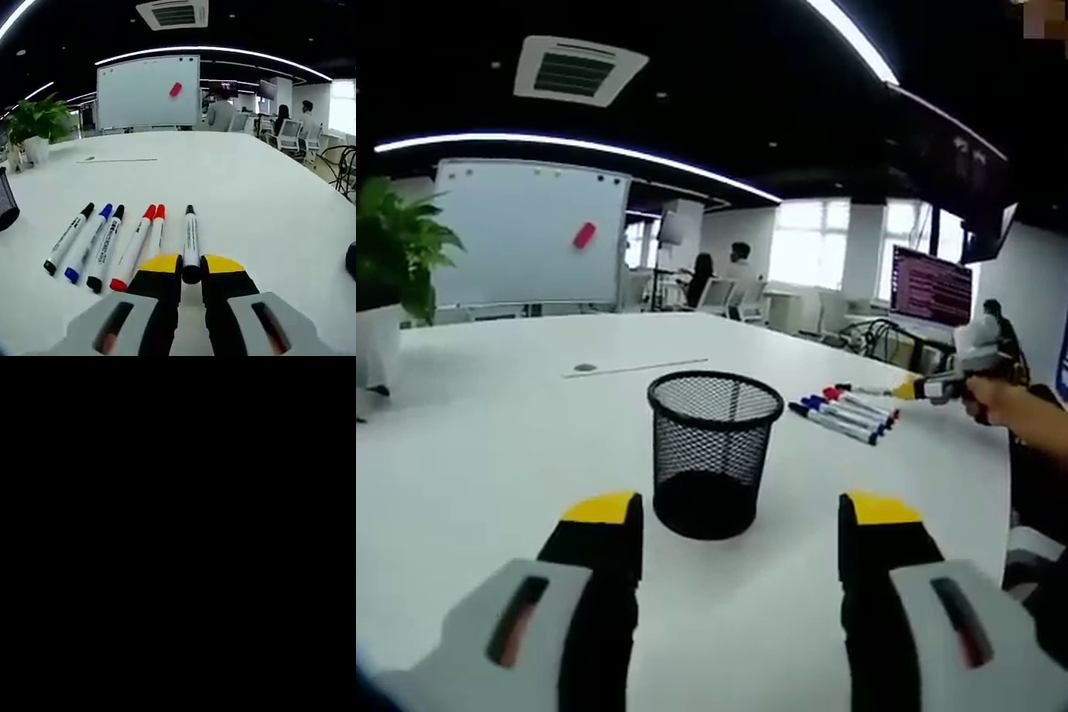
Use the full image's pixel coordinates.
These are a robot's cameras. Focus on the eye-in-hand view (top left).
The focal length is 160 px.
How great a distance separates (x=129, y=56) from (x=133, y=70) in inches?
137.17

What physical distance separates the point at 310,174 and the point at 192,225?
37.8cm

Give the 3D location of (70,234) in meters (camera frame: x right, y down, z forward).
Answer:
(-0.137, 0.071, 0.164)

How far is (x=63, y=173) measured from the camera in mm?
406

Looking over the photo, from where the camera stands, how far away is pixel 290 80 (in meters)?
3.79

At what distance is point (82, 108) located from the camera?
12.985 feet

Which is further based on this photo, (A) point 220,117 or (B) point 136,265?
(A) point 220,117

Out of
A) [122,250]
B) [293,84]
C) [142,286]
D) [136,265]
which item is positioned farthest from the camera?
[293,84]

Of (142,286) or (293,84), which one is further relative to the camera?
(293,84)

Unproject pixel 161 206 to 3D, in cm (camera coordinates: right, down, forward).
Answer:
(-2.2, 4.0, 22.4)

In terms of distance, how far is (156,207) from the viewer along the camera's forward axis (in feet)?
0.74

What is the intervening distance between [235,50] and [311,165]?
11.226 ft

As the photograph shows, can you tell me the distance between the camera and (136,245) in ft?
0.51

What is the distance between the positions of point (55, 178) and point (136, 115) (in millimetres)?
1070

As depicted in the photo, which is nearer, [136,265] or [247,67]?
[136,265]

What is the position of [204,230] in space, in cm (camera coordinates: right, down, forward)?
(3.2, 6.3, 18.9)

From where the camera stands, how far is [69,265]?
0.394 ft

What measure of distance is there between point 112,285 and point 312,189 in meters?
0.38

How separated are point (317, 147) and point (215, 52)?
356.5 cm

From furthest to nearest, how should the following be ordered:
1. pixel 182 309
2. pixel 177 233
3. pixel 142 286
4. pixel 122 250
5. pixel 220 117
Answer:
pixel 220 117, pixel 177 233, pixel 122 250, pixel 182 309, pixel 142 286

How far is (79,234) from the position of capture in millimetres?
177

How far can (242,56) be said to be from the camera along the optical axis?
340.9 centimetres

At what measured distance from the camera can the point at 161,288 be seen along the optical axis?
6.6 centimetres
